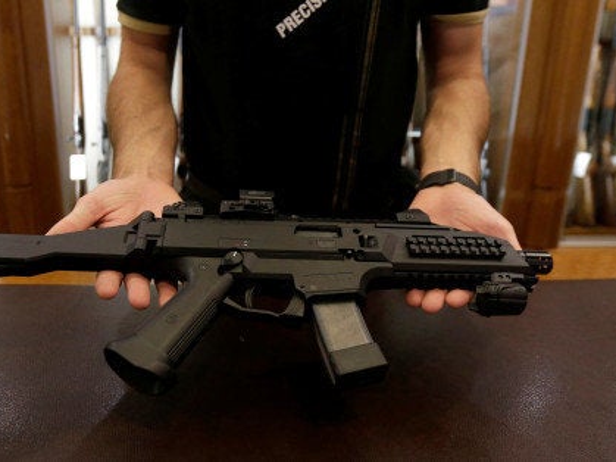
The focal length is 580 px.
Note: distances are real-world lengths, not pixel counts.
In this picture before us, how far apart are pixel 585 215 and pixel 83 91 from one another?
2.15 metres

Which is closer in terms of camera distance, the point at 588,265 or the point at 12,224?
the point at 588,265

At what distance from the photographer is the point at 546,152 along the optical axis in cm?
215

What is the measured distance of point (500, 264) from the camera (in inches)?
33.0

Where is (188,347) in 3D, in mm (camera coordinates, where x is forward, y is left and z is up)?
(704, 143, -141)

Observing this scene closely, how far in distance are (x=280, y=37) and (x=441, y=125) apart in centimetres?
41

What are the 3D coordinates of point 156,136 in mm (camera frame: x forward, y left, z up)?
(1196, 309, 194)

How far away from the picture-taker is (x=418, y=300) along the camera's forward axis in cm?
84

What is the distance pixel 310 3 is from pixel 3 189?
1456 mm

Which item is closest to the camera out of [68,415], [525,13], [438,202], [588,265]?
[68,415]

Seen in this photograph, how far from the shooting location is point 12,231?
2071 mm

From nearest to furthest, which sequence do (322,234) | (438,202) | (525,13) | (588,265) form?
1. (322,234)
2. (438,202)
3. (588,265)
4. (525,13)

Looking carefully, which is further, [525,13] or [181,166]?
[525,13]

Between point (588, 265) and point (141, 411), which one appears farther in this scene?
point (588, 265)

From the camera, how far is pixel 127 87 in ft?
4.07

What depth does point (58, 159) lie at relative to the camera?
83.3 inches

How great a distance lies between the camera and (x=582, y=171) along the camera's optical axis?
7.70 feet

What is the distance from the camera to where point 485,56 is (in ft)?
7.48

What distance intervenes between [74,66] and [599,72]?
6.86 feet

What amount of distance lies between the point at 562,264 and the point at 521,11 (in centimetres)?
109

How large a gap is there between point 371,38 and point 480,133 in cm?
35

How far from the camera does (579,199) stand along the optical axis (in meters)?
2.59

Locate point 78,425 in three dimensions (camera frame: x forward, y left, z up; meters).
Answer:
(0.71, 0.28, -0.23)
